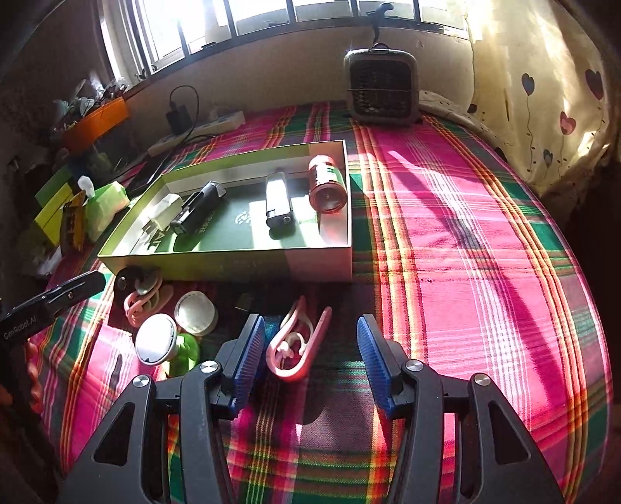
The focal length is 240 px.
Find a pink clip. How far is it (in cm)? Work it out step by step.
Position in the image: (279, 349)
Edges: (278, 331), (318, 349)
Span in the image = √((318 − 278)² + (349 − 331)²) = 44 px
Real span ≈ 2.3 cm
Distance from the camera = focal length × real span ÷ span in the image = 240 × 2.3 ÷ 44 = 12.5 cm
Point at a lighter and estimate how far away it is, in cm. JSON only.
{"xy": [279, 209], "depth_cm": 19.6}
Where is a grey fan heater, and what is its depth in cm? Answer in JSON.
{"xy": [380, 74], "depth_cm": 26.5}
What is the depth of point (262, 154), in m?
0.235
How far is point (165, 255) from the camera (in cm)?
15.0
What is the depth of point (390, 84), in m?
0.273
